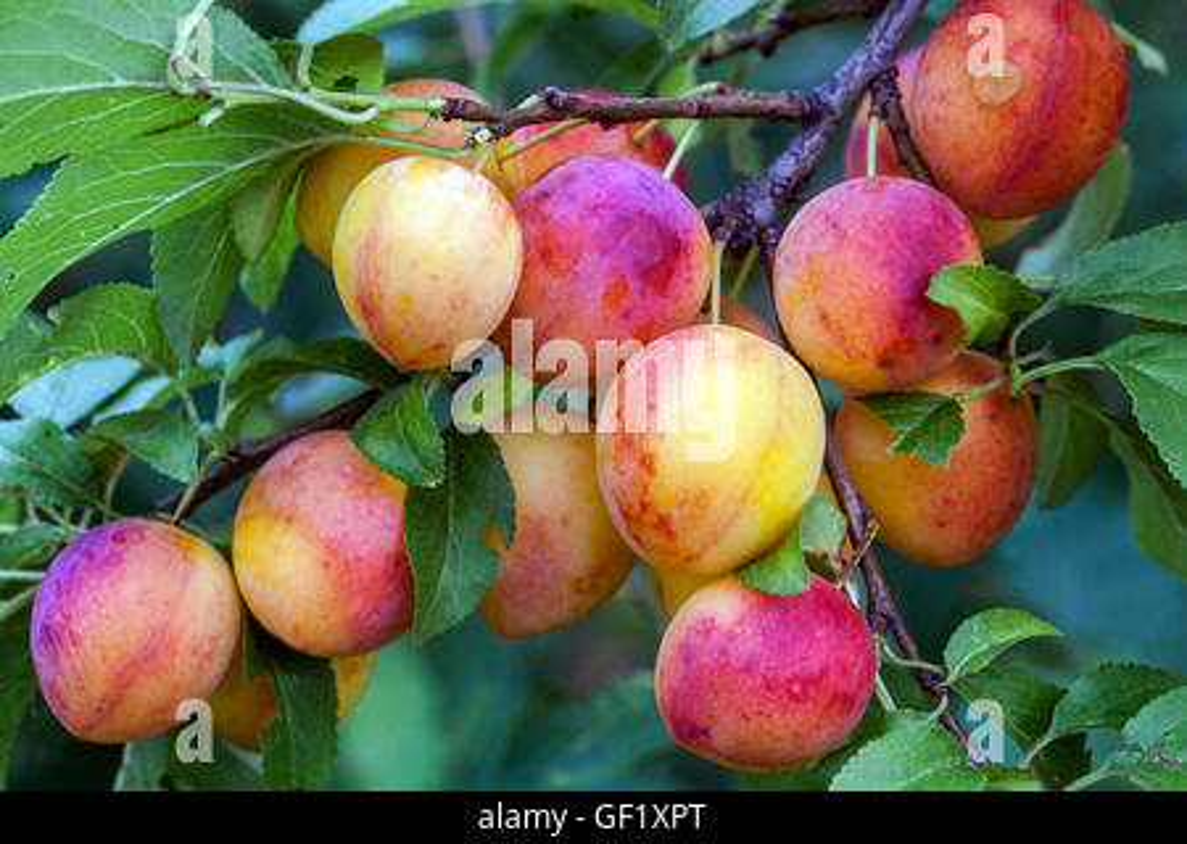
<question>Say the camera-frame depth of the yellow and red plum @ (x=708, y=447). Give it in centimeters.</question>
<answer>Around 34.3 cm.</answer>
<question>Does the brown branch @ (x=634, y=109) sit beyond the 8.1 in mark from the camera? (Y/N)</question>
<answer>Y</answer>
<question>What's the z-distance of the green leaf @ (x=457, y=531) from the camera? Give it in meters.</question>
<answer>About 0.375 m from the camera.</answer>
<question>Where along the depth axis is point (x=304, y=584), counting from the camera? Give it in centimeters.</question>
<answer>Around 37.8 cm.</answer>
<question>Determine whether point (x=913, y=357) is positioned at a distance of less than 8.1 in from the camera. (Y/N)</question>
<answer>N</answer>
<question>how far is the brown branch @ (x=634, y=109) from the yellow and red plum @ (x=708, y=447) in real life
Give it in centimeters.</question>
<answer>I get 6.2 cm.</answer>
